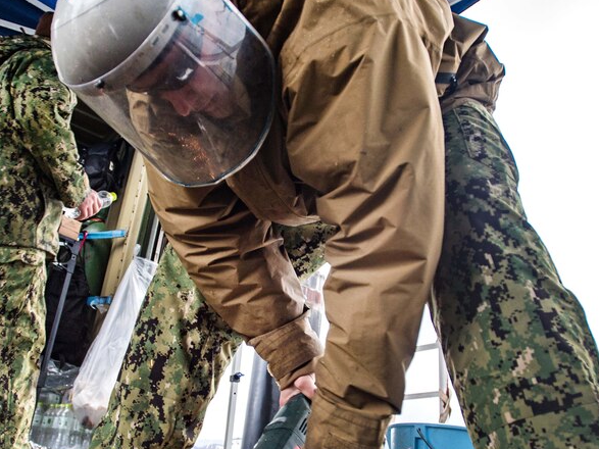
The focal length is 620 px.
Order the camouflage sleeve near 50,128 and the camouflage uniform pant near 487,361 by distance to the camera: which is closest? Reply in plain English. Pretty sure it's the camouflage uniform pant.
What's the 3D distance the camouflage uniform pant near 487,361 to the camouflage sleeve near 50,128? Reply in plain English. It comes to 1.34 meters.
